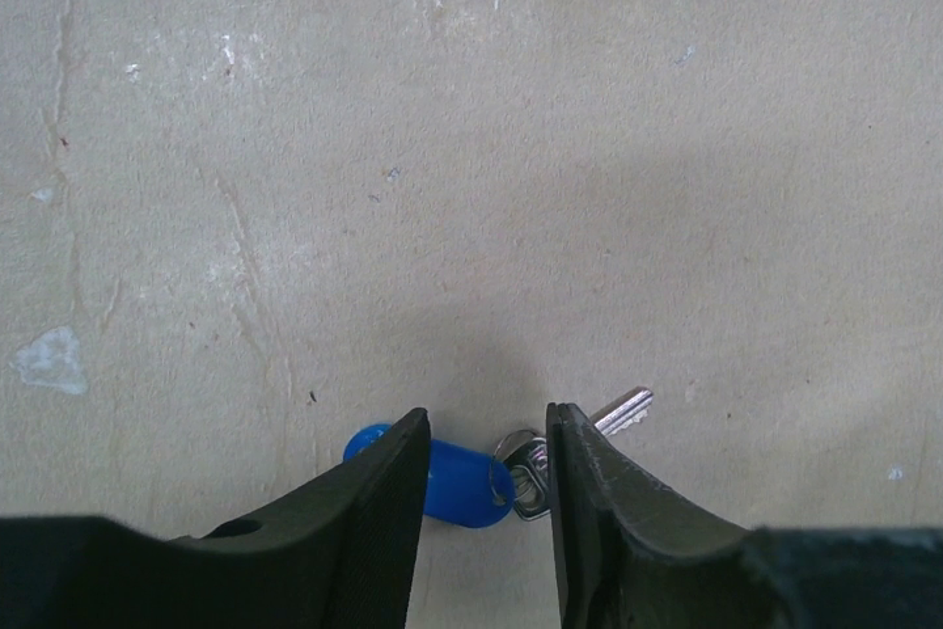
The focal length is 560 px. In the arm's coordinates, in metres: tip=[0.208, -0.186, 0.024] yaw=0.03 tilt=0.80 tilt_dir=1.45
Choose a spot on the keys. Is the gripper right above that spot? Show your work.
Keys: at (519, 461)
Going straight down, the gripper lands at: (490, 401)
Offset right in the image ≈ 0.007 m
Offset up in the image ≈ -0.017 m
Image right, in the arm's axes = (cos(yaw), sin(yaw)) = (cos(0.03), sin(0.03)) = (1.000, 0.030)
Image up, in the arm's axes = (-sin(yaw), cos(yaw)) = (-0.030, 1.000)
Move = offset right × image right + offset up × image up = 0.007 × (1.000, 0.030) + (-0.017) × (-0.030, 1.000) = (0.008, -0.017) m
Goal = tip + move = (0.208, -0.186) + (0.008, -0.017) = (0.216, -0.203) m
Length of the move = √(0.008² + (-0.017)²) = 0.019 m
Lined up (within 0.02 m)? 0.019 < 0.02, so yes
